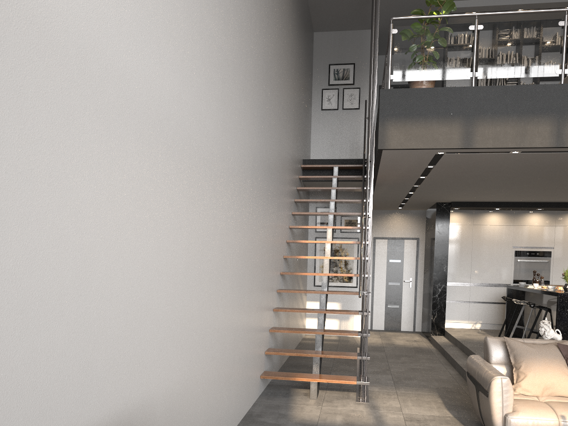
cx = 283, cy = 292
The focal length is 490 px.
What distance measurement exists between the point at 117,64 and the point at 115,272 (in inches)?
34.4

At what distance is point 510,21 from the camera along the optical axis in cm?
479

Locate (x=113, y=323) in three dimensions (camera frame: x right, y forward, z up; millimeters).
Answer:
(-729, 2081, -136)

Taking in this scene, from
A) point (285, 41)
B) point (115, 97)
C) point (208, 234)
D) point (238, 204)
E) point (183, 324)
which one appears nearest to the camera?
point (115, 97)

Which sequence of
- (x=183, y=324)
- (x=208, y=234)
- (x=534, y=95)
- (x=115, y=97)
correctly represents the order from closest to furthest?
(x=115, y=97)
(x=183, y=324)
(x=208, y=234)
(x=534, y=95)

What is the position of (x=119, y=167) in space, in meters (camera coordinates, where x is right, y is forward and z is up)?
(-0.71, 2.08, 0.53)

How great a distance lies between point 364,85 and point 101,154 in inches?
336

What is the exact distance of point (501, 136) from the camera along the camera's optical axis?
479 cm

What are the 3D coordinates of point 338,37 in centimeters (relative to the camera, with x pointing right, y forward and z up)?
(106, 942, 494)

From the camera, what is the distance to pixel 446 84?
8979 mm

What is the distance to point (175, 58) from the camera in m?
2.65

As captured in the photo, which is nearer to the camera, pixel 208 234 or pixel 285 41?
pixel 208 234

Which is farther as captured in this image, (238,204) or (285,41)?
(285,41)

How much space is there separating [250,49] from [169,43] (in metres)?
2.01

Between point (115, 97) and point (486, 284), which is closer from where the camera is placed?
point (115, 97)

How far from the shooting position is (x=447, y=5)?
493 cm

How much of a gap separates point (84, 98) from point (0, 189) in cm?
59

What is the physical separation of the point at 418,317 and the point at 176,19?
29.6 ft

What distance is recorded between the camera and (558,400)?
4029 millimetres

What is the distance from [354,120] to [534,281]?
14.6 ft

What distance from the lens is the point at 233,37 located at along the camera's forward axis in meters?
3.80

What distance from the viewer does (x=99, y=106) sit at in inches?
75.0

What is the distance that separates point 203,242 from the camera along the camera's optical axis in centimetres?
324
